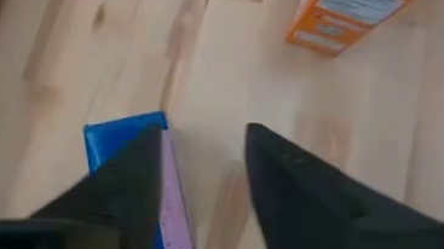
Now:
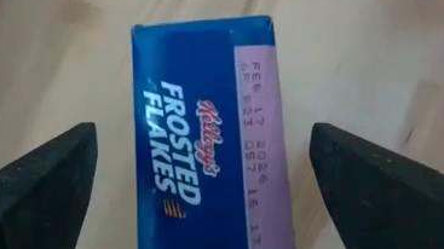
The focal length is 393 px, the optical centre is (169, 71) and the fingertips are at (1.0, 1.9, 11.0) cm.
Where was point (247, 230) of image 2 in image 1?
[163, 240]
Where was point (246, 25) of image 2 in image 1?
[151, 119]
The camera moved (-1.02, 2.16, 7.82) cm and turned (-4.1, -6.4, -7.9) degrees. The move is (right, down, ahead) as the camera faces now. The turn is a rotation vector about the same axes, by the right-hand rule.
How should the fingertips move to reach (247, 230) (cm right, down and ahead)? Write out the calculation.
In image 1: (163, 240)
Lens distortion: small
With the camera's turn undone = (163, 240) rotated by (4.1, 6.4, 7.9) degrees = (186, 209)
Shift in x = 186 − 247 = -61 px
Pixels from centre = 186 − 169 = 17 px
Depth = (focal length × move right − pixels from centre × move ahead) ÷ shift = (393 × (-1.02) − 17 × 7.82) ÷ (-61) = (-400.86 − 132.94) ÷ (-61) = -533.8 ÷ (-61) = 8.8 cm
Right of the camera = (x − centre x) × depth ÷ focal length = (247 − 169) × 8.8 ÷ 393 = 1.7 cm
Down from the camera = (y − centre y) × depth ÷ focal length = (230 − 71) × 8.8 ÷ 393 = 3.6 cm
Offset = (right, down, depth) − fingertips = (1.7, 3.6, 8.8) − (1.0, 1.9, 11.0) = (0.7, 1.7, -2.2) cm
Would the fingertips close on that exact spot? maybe
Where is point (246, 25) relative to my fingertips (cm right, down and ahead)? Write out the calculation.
In image 1: (151, 119)
Lens distortion: small
With the camera's turn undone = (151, 119) rotated by (4.1, 6.4, 7.9) degrees = (190, 91)
Shift in y = 91 − 25 = 66 px
Pixels from centre = 91 − 71 = 20 px
Depth = (focal length × move down − pixels from centre × move ahead) ÷ shift = (393 × 2.16 − 20 × 7.82) ÷ 66 = (848.88 − 156.4) ÷ 66 = 692.48 ÷ 66 = 10.5 cm
Right of the camera = (x − centre x) × depth ÷ focal length = (246 − 169) × 10.5 ÷ 393 = 2.1 cm
Down from the camera = (y − centre y) × depth ÷ focal length = (25 − 71) × 10.5 ÷ 393 = -1.2 cm
Offset = (right, down, depth) − fingertips = (2.1, -1.2, 10.5) − (1.0, 1.9, 11.0) = (1.1, -3.1, -0.5) cm
Would the fingertips close on that exact spot? no
